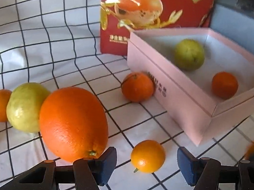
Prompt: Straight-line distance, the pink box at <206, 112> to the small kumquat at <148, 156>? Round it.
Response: about 0.08 m

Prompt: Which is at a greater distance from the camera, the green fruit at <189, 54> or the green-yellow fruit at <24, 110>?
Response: the green fruit

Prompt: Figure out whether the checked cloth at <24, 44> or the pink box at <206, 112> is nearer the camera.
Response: the pink box

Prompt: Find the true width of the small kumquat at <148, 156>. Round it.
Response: about 0.03 m

